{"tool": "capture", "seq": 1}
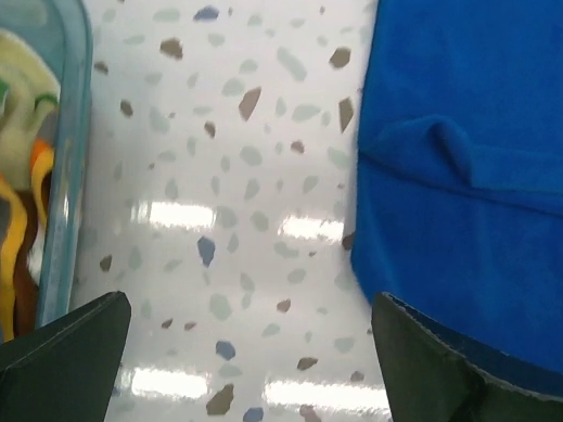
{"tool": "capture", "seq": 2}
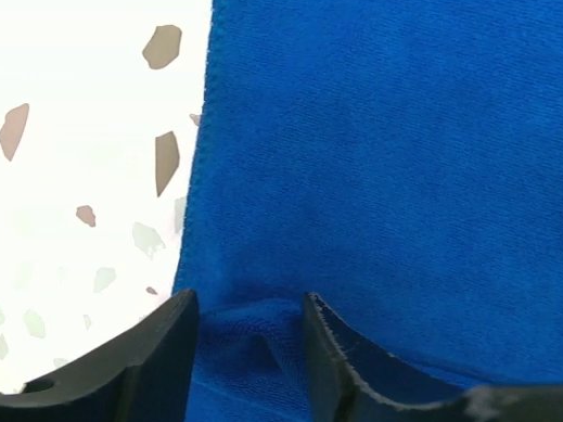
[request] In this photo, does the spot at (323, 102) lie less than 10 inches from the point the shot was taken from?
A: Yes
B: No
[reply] A
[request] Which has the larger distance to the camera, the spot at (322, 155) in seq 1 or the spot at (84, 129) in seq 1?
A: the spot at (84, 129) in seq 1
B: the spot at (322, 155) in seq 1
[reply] B
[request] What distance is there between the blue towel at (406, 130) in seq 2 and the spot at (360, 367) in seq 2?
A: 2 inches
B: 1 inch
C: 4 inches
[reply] C
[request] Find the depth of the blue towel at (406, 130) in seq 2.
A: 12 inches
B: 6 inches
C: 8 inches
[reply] B
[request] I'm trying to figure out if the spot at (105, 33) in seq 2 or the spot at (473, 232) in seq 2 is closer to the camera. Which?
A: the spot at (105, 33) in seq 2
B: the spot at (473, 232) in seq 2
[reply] B
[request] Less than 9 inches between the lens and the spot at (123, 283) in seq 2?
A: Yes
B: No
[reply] A
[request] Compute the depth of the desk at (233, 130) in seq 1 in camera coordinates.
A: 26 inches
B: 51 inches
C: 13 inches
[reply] C
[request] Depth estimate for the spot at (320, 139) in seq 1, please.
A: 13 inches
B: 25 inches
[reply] A
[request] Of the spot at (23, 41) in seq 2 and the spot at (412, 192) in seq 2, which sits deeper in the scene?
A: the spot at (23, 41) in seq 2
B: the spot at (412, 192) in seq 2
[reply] A
